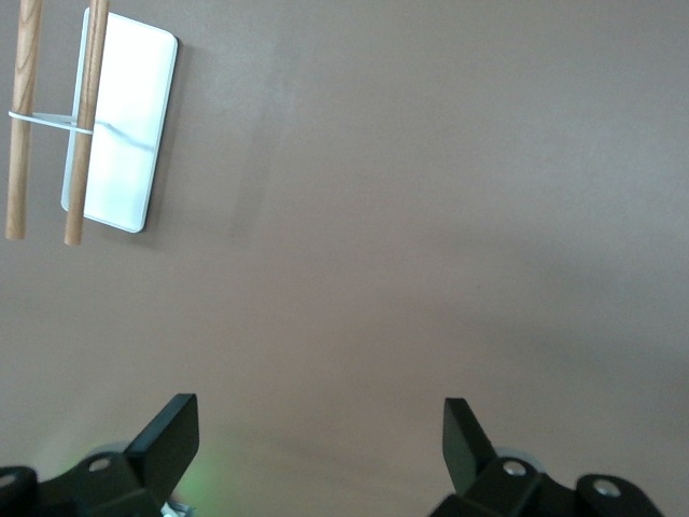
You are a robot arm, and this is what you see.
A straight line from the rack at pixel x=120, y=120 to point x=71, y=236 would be 6.2 in long.
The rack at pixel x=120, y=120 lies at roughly 19.5 in from the camera.
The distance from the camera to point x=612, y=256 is 19.2 in.
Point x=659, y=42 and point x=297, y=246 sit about 17.6 in from each other.
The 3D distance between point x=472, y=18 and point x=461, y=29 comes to 0.6 in.
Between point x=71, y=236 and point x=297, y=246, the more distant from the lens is point x=297, y=246.
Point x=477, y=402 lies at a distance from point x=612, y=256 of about 9.6 in.
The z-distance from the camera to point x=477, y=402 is 21.6 in.
